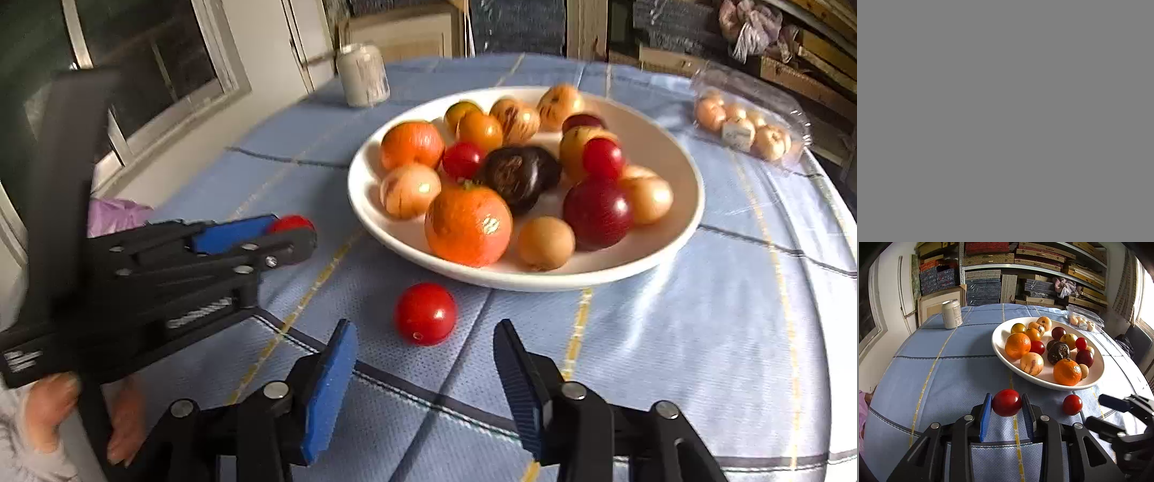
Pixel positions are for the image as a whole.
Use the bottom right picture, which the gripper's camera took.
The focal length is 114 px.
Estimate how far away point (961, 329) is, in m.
0.314
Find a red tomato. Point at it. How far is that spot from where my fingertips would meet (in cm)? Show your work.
Where the fingertips would meet: at (1007, 397), depth ~ 13.1 cm
Red tomato: at (1007, 402), depth ~ 11.2 cm
Forward = object depth - fingertip depth = 11.2 - 13.1 = -1.9 cm
Right of the fingertips ~ 0.0 cm
Down from the fingertips ~ 0.1 cm
Distance = sqrt(forward**2 + right**2 + down**2) = sqrt((-1.9)**2 + 0.0**2 + 0.1**2) = 1.9 cm
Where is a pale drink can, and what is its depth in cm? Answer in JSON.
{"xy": [951, 314], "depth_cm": 28.7}
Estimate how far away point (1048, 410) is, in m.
0.150
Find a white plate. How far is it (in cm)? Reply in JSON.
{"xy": [998, 338], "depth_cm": 23.0}
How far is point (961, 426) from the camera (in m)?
0.067
